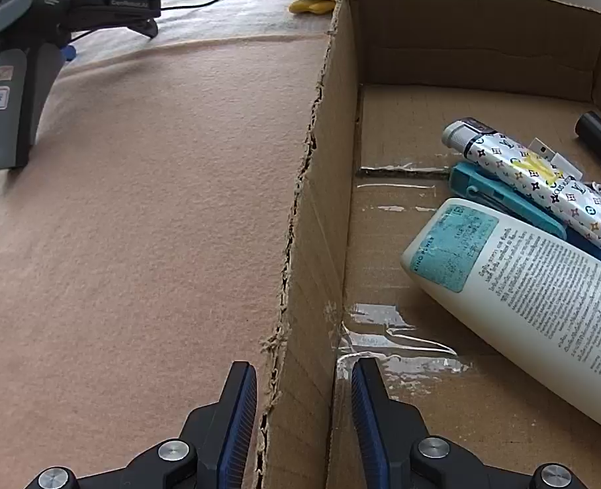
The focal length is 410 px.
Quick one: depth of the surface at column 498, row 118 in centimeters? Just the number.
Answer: 19.4
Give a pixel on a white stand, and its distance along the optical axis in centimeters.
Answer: No white stand in this image
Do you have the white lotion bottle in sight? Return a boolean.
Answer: True
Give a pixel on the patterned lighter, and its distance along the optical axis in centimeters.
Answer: column 533, row 177, 13.1 cm
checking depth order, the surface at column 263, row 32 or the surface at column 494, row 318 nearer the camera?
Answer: surface at column 494, row 318
